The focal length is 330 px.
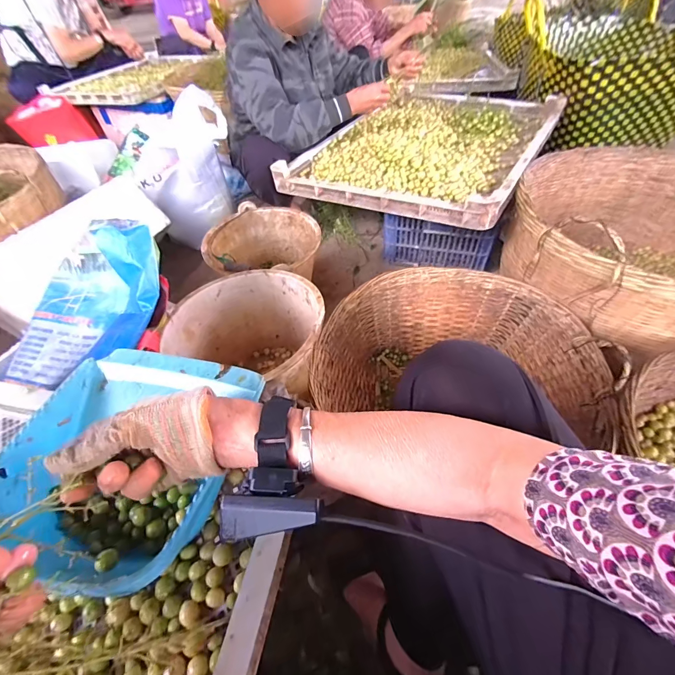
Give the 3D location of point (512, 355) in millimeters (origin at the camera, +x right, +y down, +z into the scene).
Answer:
(400, 41, 755)

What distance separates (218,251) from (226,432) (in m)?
0.748

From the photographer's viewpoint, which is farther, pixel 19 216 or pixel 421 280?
pixel 19 216

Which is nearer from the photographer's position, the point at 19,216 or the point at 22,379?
the point at 22,379

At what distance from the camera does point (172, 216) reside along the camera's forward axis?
105.4cm

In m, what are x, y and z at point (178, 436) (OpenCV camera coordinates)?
(-0.126, 0.079, 0.263)

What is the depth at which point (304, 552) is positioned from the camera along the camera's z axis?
0.518m

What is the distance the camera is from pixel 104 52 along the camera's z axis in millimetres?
1756

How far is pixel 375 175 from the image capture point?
31.68 inches

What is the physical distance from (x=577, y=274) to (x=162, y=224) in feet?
3.272

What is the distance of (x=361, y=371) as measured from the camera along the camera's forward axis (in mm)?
769

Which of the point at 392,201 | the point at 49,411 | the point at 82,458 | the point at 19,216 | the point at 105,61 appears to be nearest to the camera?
the point at 82,458

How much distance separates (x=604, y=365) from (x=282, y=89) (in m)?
1.016

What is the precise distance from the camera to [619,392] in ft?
1.685

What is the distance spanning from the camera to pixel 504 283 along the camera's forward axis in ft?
2.370

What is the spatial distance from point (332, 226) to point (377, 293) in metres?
0.551

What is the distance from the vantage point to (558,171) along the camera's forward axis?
0.877m

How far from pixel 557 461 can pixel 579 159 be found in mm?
995

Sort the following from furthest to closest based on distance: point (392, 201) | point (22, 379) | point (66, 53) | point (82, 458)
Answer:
point (66, 53)
point (392, 201)
point (22, 379)
point (82, 458)

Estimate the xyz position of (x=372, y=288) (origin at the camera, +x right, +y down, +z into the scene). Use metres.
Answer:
(0.079, -0.110, 0.748)

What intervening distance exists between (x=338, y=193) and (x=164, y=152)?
1.931 feet

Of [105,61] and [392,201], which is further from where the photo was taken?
[105,61]

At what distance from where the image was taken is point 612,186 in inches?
35.48
